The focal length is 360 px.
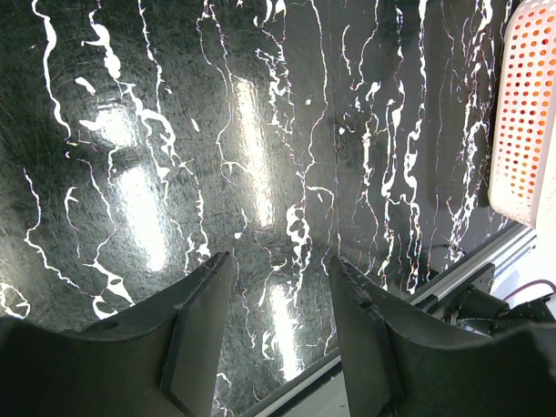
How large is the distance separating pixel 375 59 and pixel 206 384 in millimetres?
316

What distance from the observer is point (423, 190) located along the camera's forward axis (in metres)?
0.439

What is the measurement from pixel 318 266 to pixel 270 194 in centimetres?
10.4

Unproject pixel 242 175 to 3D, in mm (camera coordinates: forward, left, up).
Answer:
(281, 28, 26)

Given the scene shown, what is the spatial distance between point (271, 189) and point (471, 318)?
17.52 inches

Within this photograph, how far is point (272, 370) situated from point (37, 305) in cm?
23.1

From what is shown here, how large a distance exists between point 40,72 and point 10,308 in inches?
5.43

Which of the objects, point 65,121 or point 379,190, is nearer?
point 65,121

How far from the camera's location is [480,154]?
19.64 inches

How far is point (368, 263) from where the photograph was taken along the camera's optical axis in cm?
41.2

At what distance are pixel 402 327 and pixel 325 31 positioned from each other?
0.275m

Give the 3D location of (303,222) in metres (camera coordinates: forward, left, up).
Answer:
(0.334, -0.024, -0.013)

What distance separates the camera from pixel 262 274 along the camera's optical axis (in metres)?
0.321

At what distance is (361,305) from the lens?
90 millimetres

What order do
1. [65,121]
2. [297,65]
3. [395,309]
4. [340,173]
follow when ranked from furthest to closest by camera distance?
[340,173] > [297,65] > [65,121] > [395,309]

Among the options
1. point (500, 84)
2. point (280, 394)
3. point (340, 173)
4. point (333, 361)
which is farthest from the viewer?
point (500, 84)

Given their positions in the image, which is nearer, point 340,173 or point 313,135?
point 313,135

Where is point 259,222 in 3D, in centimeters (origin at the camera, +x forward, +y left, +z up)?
(30.3, 1.5, -1.2)

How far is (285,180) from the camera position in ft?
1.007

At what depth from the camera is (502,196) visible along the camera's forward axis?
516mm

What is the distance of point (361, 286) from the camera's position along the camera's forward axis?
4.14 inches

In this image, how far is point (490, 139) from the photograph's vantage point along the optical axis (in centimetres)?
50.7
